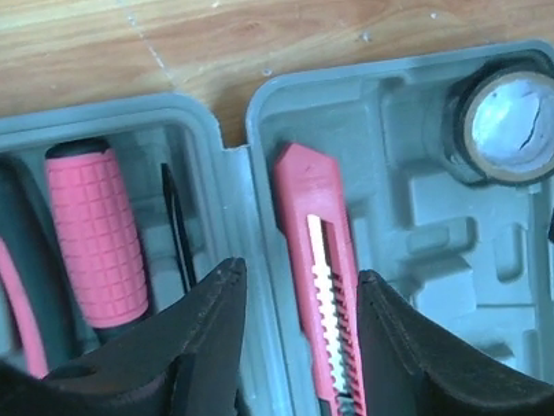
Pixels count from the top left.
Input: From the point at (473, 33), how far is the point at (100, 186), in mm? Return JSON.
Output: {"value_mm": 151}
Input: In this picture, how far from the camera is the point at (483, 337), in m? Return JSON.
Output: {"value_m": 0.218}
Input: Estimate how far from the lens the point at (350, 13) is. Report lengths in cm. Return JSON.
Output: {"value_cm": 19.2}
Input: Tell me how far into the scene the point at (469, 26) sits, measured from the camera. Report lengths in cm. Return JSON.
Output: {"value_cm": 20.6}
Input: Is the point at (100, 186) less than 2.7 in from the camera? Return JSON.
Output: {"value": false}
